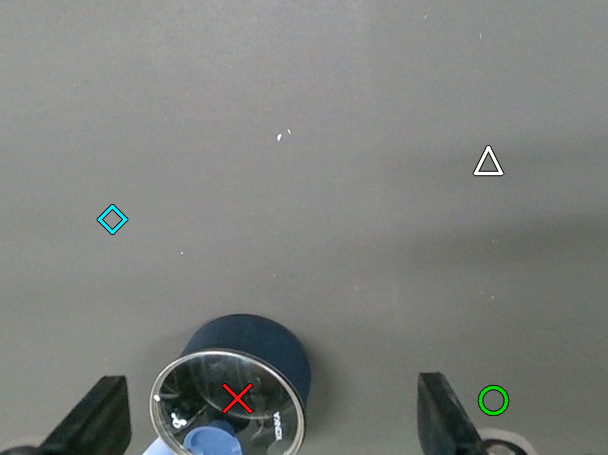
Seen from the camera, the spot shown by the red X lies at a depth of 535 millimeters.
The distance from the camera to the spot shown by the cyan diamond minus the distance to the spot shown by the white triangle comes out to 85 millimeters.
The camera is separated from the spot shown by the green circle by 581 millimeters.
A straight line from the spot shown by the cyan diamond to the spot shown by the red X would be 247 millimeters long.
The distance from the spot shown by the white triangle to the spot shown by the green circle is 289 millimeters.
